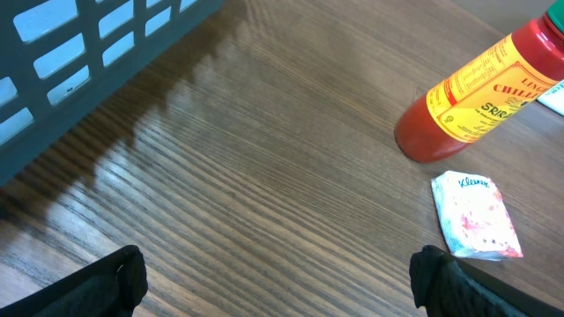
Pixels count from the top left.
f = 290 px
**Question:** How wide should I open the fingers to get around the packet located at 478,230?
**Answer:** 0.058 meters.

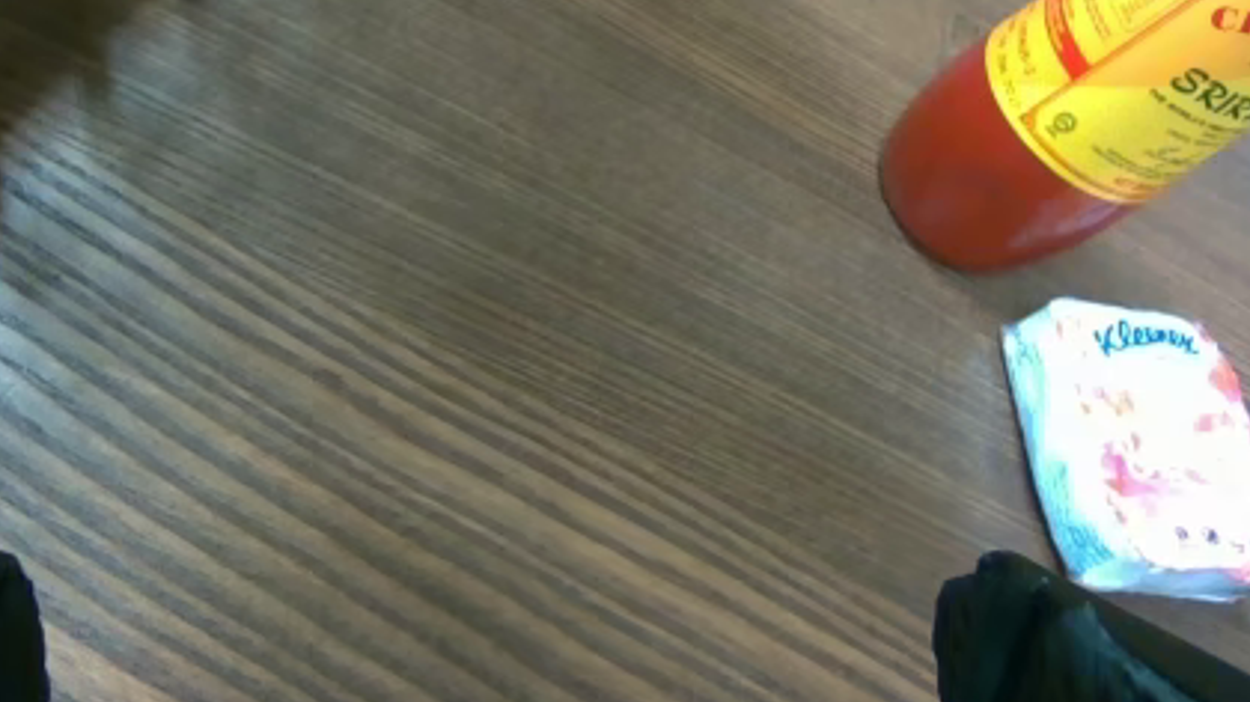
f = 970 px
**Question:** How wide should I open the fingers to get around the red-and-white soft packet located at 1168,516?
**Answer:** 0.058 meters.

